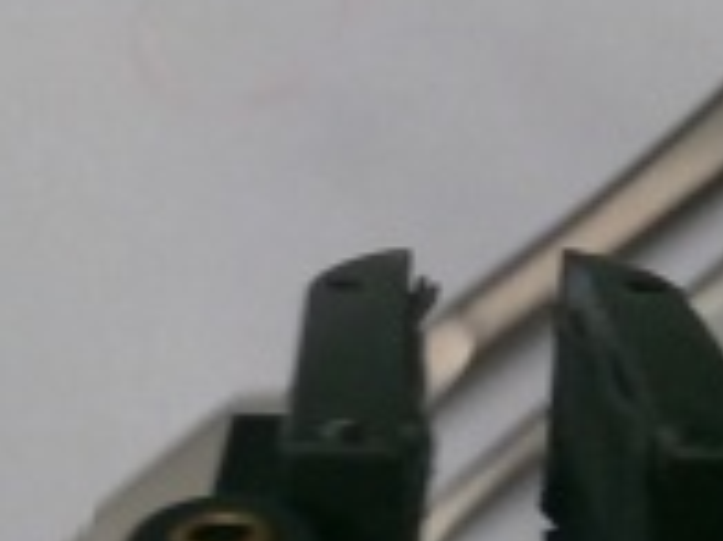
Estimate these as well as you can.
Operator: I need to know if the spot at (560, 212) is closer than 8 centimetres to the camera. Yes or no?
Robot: No.
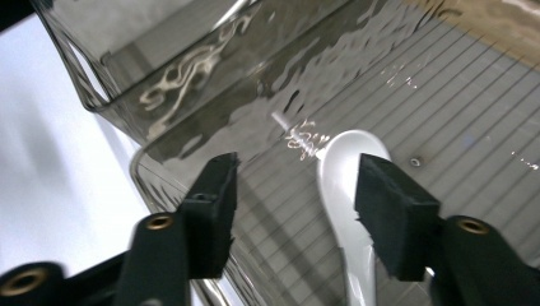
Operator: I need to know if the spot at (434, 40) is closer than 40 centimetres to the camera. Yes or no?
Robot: Yes.
